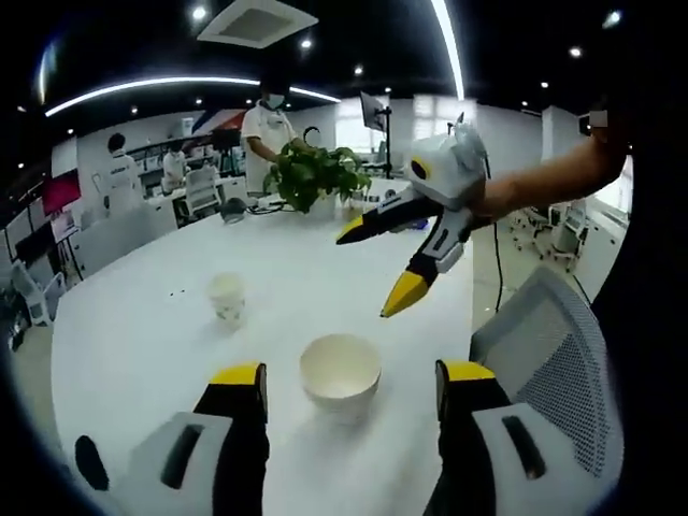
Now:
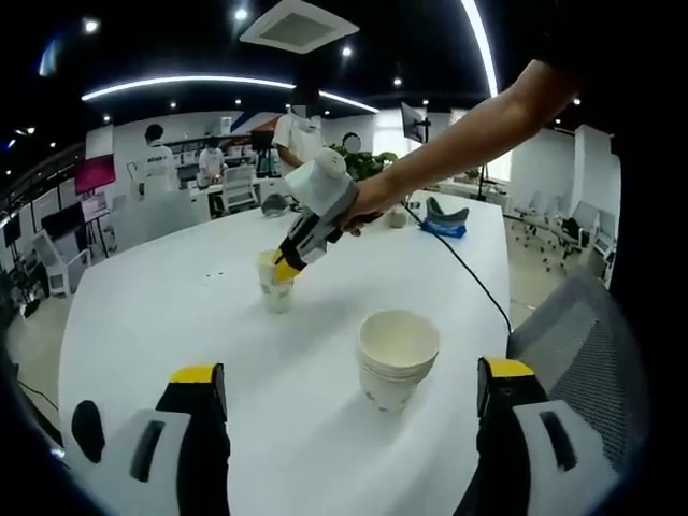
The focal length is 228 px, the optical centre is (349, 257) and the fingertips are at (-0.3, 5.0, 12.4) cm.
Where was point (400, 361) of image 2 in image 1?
[342, 386]
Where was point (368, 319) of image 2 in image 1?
[309, 346]
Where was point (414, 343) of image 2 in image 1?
[354, 368]
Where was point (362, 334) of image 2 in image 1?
[302, 362]
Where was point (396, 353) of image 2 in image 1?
[337, 377]
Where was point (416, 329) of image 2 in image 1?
[356, 353]
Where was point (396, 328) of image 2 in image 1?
[335, 355]
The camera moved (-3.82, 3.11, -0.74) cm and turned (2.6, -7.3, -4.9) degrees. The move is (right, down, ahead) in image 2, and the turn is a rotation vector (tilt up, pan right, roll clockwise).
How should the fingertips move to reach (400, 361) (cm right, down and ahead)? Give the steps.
In image 1: (342, 386)
Lens distortion: too large to triangulate
Depth by eye ≈ 18.3 cm
Right of the camera ≈ 4.6 cm
Down from the camera ≈ 9.2 cm
From the fingertips = (right, down, depth) − fingertips = (4.6, 9.2, 18.3) − (-0.3, 5.0, 12.4) = (4.9, 4.2, 5.9) cm
Would the fingertips close on that exact spot? no
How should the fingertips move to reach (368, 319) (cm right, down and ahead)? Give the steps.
In image 1: (309, 346)
Lens distortion: too large to triangulate
Depth by eye ≈ 20.9 cm
Right of the camera ≈ 1.8 cm
Down from the camera ≈ 5.9 cm
From the fingertips = (right, down, depth) − fingertips = (1.8, 5.9, 20.9) − (-0.3, 5.0, 12.4) = (2.1, 0.9, 8.5) cm
Would the fingertips close on that exact spot? no
